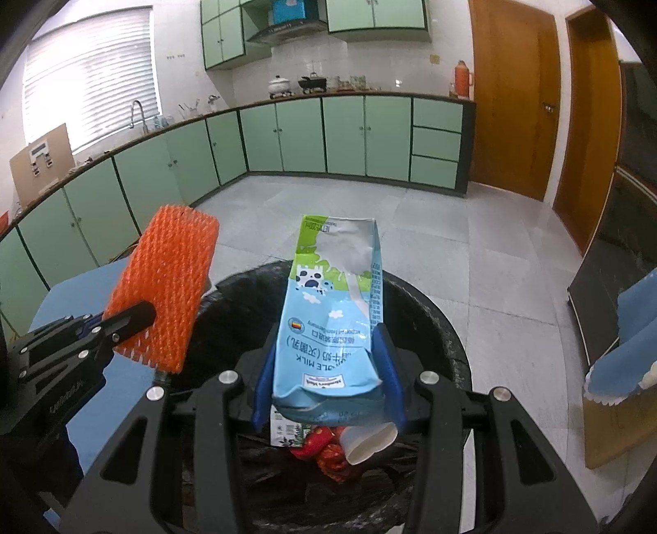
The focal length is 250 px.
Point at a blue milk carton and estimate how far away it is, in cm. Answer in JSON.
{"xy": [327, 380], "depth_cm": 9.2}
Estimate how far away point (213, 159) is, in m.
1.95
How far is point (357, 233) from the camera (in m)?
0.15
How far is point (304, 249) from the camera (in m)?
0.15
